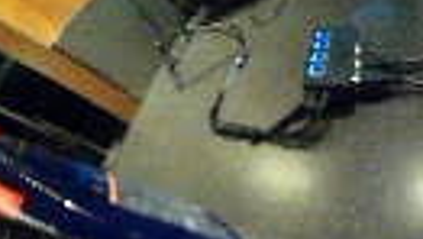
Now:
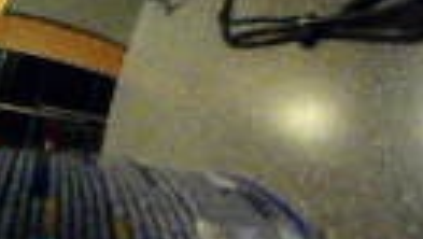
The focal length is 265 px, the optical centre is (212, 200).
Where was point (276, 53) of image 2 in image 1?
[236, 144]
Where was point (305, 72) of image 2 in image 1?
[248, 158]
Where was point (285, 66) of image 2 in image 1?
[239, 152]
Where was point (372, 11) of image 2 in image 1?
[287, 130]
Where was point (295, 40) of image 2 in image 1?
[248, 137]
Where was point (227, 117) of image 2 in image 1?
[202, 175]
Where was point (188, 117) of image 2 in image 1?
[179, 170]
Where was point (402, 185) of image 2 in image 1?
[278, 219]
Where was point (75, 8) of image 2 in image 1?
[108, 60]
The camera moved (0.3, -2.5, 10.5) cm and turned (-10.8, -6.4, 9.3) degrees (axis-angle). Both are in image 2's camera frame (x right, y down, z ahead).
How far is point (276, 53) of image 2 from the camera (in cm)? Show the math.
Match in image 1: (236, 144)
Lens distortion: too large to triangulate
Estimated depth ≈ 12.4 cm
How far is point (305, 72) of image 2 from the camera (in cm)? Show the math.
Match in image 1: (248, 158)
Lens distortion: too large to triangulate
Estimated depth ≈ 11.0 cm
